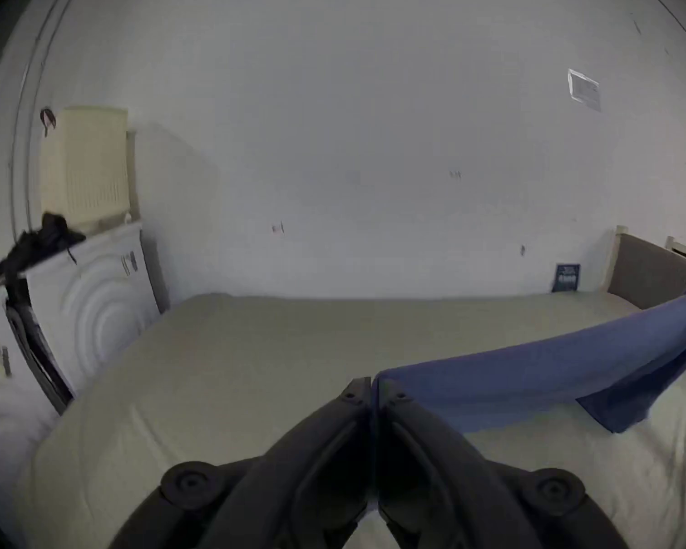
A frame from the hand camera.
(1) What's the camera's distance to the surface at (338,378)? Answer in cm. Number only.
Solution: 55.1
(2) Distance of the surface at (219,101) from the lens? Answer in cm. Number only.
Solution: 76.3
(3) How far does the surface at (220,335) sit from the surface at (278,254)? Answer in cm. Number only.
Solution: 37.6
